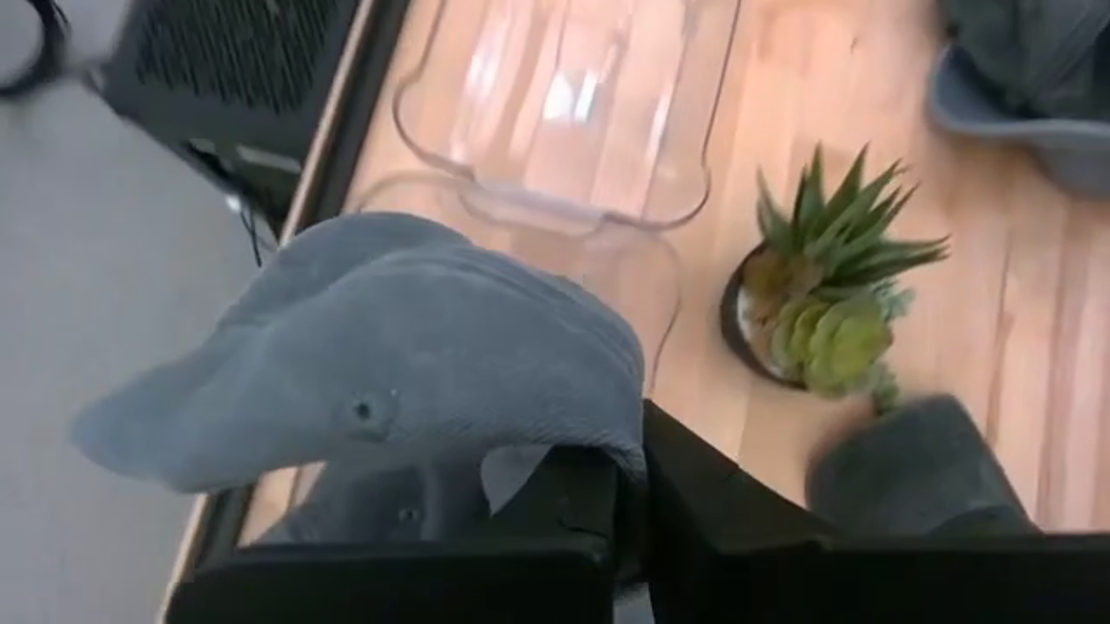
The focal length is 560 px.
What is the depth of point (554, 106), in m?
0.404
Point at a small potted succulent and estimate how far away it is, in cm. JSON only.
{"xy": [816, 302], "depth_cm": 32.7}
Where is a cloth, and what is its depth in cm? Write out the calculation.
Location: (911, 479)
Edge pixels: (812, 467), (997, 464)
Size in the image = sqrt((997 - 812)^2 + (467 - 464)^2) = 185 px
Actual size ≈ 12.5 cm
Distance = focal length * actual size / size in the image = 560 * 12.5 / 185 = 37.8 cm
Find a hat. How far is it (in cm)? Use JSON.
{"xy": [1034, 44], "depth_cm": 41.7}
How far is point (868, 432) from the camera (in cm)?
36.9
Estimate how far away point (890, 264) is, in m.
0.310
